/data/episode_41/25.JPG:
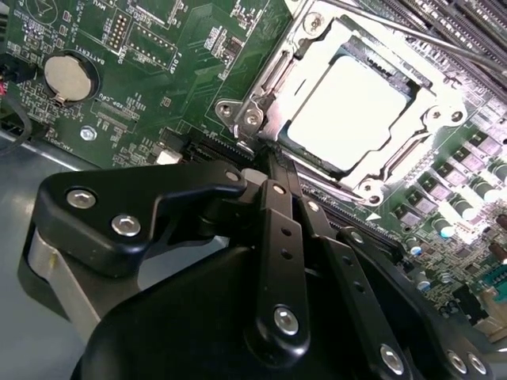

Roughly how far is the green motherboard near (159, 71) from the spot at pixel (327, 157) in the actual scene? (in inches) 3
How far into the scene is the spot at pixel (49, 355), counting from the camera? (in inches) 10
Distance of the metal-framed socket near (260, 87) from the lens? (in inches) 5
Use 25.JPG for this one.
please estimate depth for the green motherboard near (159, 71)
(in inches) 6
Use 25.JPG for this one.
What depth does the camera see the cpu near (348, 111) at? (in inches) 6
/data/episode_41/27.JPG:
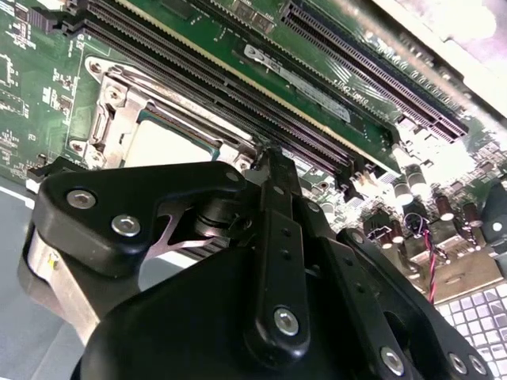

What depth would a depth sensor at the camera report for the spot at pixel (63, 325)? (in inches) 7
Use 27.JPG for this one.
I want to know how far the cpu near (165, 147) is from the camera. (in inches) 6
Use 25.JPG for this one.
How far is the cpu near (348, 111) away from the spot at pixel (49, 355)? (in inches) 11
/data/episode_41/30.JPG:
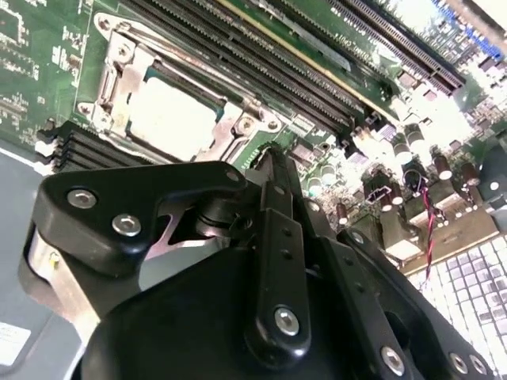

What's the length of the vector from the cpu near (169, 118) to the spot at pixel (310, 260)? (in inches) 4
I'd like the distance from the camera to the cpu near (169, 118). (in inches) 7
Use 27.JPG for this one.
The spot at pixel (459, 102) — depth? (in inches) 5
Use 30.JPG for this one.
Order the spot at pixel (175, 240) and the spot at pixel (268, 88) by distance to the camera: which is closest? spot at pixel (175, 240)
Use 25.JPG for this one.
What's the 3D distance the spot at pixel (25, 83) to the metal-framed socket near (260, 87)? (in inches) 4
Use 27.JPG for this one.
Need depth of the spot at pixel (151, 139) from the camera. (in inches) 6
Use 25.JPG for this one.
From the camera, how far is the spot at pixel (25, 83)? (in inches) 6
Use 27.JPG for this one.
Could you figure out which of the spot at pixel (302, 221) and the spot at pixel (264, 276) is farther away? spot at pixel (302, 221)
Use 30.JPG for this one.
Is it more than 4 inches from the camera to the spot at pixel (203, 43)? Yes
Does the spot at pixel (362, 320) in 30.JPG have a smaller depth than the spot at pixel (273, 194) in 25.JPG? Yes
